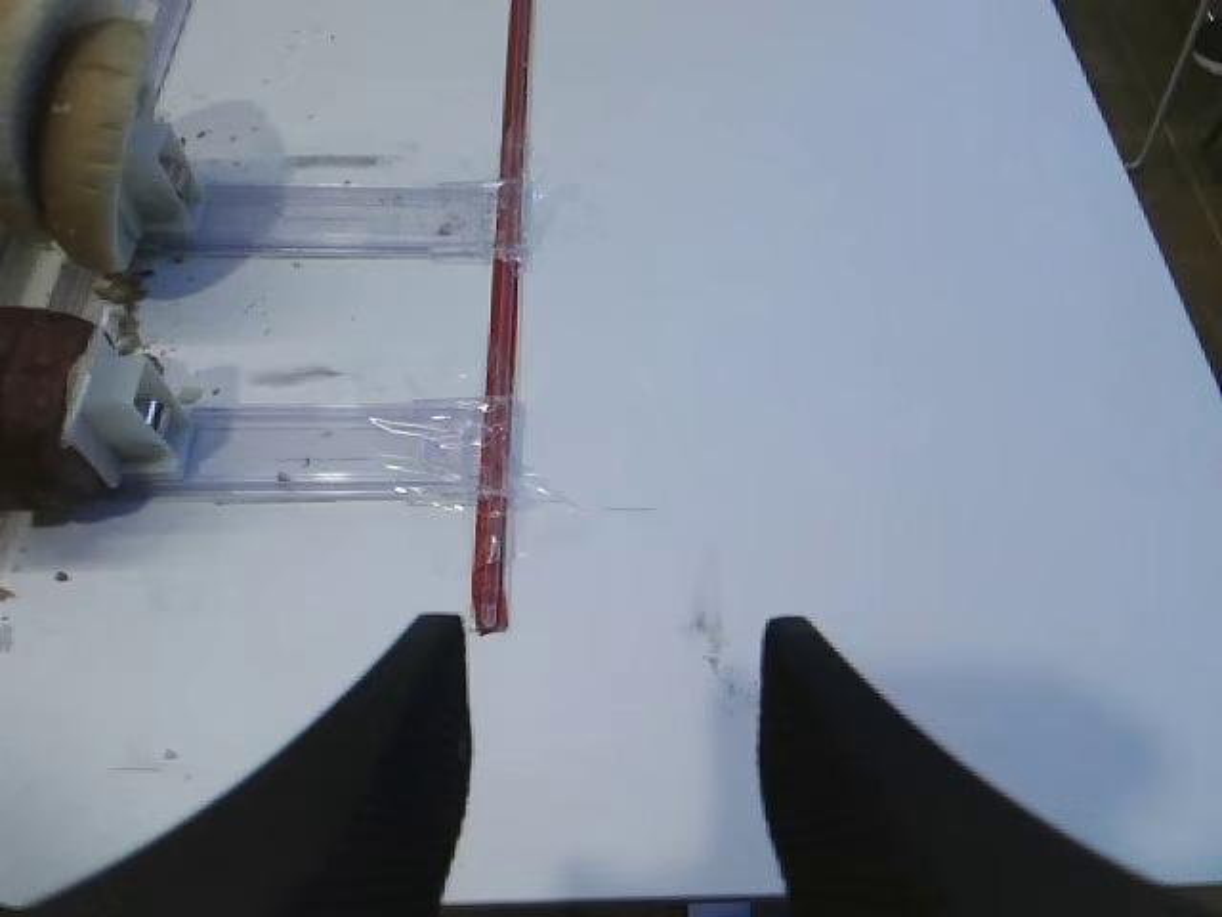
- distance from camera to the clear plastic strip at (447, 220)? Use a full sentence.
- The clear plastic strip at (447, 220) has a depth from the camera of 384mm.
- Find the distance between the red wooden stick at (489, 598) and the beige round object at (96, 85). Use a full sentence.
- Between the red wooden stick at (489, 598) and the beige round object at (96, 85), the distance is 205mm.
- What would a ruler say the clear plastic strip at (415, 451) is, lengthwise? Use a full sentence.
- Based on the photo, the length of the clear plastic strip at (415, 451) is estimated at 102mm.
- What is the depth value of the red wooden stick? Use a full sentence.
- The depth of the red wooden stick is 302mm.
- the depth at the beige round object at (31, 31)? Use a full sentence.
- The distance from the camera to the beige round object at (31, 31) comes out to 285mm.
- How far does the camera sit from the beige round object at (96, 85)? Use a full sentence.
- As far as I can tell, the beige round object at (96, 85) is 297mm from the camera.
